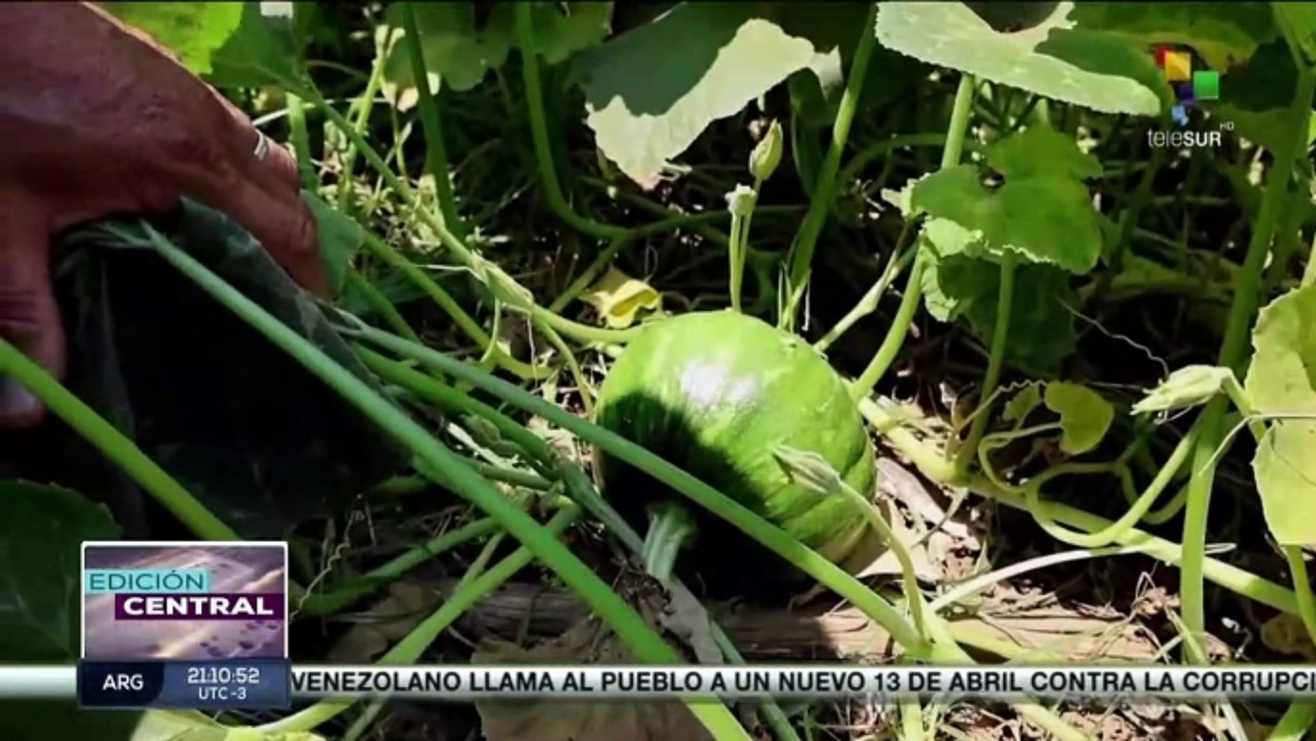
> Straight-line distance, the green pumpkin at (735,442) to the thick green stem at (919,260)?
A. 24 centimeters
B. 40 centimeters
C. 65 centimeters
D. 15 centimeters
D
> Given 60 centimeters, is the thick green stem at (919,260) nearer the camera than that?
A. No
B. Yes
A
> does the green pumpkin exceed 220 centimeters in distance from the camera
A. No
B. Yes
A
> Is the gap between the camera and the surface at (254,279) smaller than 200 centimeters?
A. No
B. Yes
B
